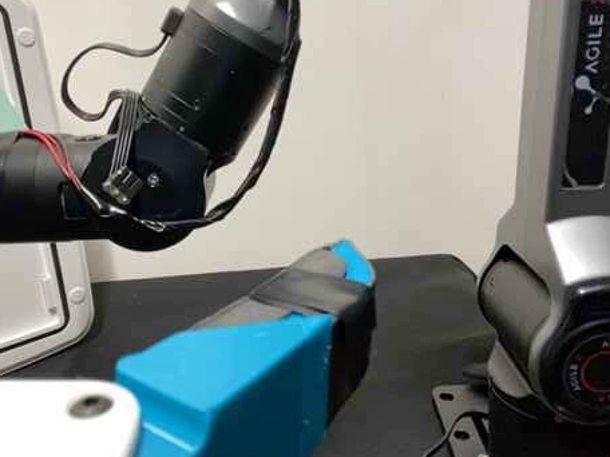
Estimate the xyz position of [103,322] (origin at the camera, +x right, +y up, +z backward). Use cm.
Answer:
(-22.4, -10.5, -65.7)

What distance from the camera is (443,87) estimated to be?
0.727 m

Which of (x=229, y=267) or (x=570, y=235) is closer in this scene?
(x=570, y=235)

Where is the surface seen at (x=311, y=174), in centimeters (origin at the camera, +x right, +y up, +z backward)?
(0.7, 6.8, -74.2)

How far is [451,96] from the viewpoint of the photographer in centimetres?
73.2

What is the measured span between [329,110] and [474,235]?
0.251 m

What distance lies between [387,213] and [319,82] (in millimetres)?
188

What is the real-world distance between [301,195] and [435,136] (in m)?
0.178

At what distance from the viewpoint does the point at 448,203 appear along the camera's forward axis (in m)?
0.775

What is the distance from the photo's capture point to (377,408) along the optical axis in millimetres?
482

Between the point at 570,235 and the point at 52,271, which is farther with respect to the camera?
the point at 52,271

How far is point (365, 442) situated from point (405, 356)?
123mm

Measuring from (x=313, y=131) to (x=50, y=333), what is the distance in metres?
0.373

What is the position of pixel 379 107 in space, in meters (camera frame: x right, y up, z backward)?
(0.089, 0.146, -0.725)

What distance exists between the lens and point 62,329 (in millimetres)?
600

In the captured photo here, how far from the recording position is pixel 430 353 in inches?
21.78

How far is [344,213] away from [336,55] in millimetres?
195

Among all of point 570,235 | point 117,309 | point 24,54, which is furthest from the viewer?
point 117,309

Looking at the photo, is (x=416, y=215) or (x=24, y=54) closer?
(x=24, y=54)

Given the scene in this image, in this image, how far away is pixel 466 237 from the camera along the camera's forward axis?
79.1cm

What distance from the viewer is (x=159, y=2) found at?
25.67 inches

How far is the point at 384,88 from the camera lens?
71.8cm

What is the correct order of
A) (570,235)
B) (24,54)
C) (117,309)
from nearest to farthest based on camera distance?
1. (570,235)
2. (24,54)
3. (117,309)
